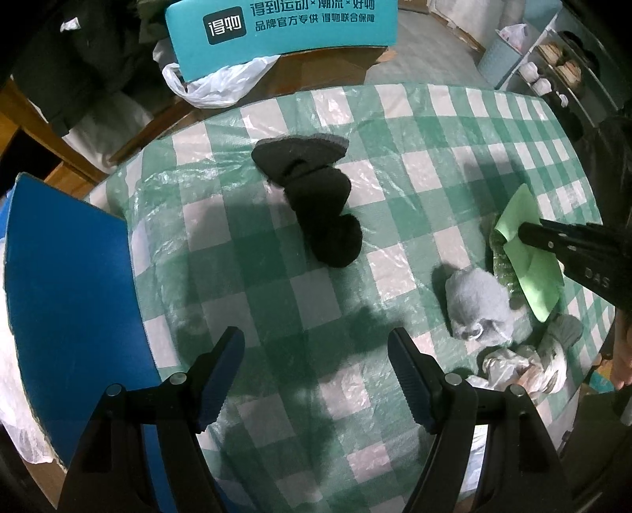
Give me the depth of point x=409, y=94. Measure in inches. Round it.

Maybe 7 in.

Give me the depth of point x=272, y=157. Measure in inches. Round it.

Maybe 5 in.

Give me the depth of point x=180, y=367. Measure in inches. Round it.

Maybe 5 in.

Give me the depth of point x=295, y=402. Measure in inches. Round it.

Maybe 6 in.

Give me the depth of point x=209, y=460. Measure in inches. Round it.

Maybe 5 in.

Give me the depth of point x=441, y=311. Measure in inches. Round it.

Maybe 6 in.

